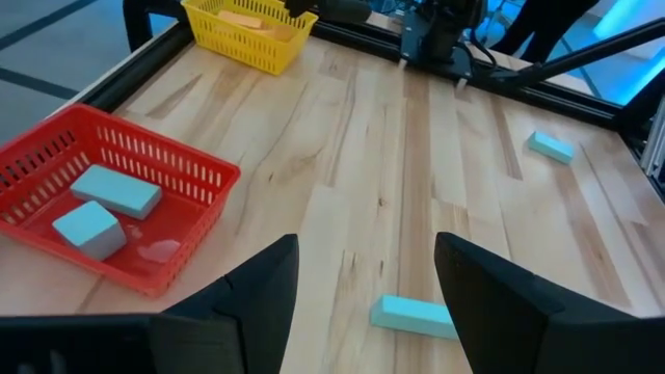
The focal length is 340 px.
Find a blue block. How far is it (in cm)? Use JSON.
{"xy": [407, 315], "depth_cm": 25.5}
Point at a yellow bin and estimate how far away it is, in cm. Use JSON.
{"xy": [268, 53], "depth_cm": 44.1}
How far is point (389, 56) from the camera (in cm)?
57.3
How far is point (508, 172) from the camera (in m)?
0.45
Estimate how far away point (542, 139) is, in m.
0.50
